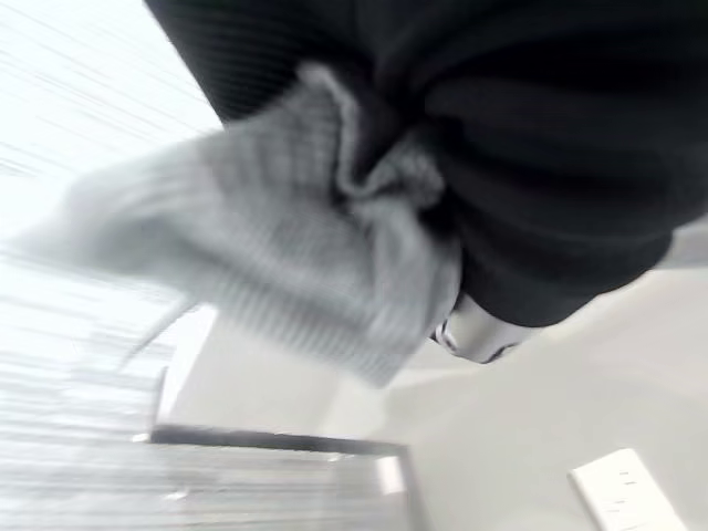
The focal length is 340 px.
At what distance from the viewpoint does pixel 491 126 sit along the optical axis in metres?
0.060

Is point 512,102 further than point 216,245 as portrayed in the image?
No

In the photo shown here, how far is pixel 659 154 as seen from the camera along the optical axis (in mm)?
51

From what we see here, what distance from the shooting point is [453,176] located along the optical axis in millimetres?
72

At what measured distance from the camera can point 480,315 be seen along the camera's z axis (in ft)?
0.371

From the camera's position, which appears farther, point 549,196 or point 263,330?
point 263,330

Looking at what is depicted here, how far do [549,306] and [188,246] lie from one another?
0.093 m

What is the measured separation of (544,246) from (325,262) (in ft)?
0.160

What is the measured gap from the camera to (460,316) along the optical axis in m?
0.120

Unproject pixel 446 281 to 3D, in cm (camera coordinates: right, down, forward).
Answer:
(2.3, -0.1, 9.2)

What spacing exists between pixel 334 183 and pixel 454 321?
0.069 m

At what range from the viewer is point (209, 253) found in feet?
0.268

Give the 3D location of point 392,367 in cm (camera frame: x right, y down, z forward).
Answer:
(0.9, 2.4, 10.2)

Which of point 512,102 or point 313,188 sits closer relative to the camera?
point 512,102

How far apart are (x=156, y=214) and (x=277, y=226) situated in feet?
0.083

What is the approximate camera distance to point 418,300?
0.092 metres

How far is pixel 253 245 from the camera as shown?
0.080m

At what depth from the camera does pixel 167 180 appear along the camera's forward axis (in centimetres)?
7.3

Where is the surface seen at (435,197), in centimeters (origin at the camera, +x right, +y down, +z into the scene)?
(1.8, -2.1, 8.3)

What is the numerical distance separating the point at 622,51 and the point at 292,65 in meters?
0.056

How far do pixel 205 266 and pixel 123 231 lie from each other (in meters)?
0.018
